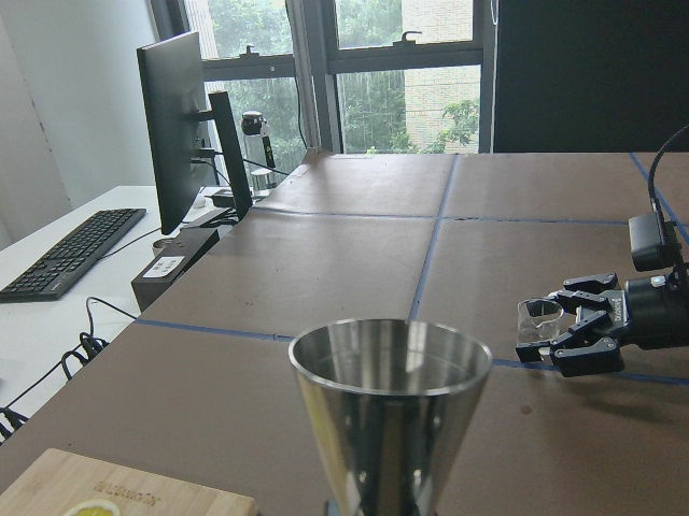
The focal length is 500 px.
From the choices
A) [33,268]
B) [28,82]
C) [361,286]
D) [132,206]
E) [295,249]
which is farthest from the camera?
[28,82]

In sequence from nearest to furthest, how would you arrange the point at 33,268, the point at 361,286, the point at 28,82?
the point at 361,286 < the point at 33,268 < the point at 28,82

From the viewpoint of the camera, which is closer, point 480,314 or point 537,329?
point 537,329

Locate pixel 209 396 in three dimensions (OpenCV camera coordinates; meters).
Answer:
(-0.158, 0.158, 0.582)

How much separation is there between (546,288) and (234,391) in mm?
449

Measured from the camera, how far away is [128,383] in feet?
2.014

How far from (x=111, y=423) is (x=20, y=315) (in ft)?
1.839

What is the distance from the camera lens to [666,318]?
48.5 cm

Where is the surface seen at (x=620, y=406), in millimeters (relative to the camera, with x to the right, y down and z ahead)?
(281, 149, 510)

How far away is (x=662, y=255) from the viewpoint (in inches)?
18.85

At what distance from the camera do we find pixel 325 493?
1.494ft

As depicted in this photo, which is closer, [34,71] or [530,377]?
[530,377]

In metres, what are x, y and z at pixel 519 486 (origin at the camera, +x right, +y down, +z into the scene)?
(0.154, 0.200, 0.443)

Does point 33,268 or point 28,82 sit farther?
point 28,82

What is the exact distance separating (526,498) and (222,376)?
1.179 feet

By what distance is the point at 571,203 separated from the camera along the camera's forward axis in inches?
37.53

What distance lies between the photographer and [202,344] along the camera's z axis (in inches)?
26.42

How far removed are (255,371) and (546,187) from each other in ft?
2.399

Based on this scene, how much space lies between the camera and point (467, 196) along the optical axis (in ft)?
3.388

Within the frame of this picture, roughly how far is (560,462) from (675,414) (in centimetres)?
13.9

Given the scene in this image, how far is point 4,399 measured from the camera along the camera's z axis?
0.754 meters

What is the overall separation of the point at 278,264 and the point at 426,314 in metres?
0.285

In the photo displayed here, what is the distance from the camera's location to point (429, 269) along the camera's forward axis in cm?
79.0
